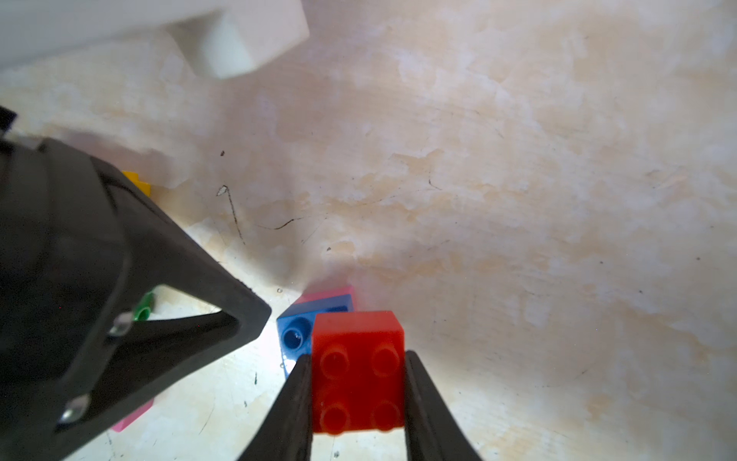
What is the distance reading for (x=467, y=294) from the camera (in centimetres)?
14.5

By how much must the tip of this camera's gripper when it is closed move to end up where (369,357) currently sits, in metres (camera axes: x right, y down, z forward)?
(0.003, -0.010, -0.011)

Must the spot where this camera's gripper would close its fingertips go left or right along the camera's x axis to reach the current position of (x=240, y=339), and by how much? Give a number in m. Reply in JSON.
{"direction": "left", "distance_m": 0.051}

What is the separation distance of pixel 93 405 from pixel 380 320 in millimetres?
85

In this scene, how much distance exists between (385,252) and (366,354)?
70 millimetres

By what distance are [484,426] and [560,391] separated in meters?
0.045

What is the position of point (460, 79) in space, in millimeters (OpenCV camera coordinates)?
(59, -77, 150)

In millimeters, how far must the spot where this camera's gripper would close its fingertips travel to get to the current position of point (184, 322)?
72

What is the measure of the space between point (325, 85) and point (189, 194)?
0.102m

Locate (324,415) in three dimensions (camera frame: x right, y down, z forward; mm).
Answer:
(-11, 56, 81)

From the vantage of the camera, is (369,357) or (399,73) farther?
(399,73)

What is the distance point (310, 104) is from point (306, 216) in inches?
2.45

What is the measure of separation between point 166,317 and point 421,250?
0.507 feet

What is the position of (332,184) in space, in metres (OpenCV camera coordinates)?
(-0.016, -0.021, 0.151)

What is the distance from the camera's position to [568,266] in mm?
143

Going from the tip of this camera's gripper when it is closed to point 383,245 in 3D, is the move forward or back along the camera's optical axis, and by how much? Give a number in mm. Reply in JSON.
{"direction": "forward", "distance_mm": 53}

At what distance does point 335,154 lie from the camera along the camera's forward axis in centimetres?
15.2

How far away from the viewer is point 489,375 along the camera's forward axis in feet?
0.469

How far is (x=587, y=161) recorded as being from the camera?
0.475 ft

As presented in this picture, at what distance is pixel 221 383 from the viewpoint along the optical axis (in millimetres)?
150

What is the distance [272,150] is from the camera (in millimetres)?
154

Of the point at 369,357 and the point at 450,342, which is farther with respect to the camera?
the point at 450,342

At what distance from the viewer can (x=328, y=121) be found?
0.153 metres

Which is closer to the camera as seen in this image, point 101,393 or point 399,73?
point 101,393

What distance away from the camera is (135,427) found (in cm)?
15.2
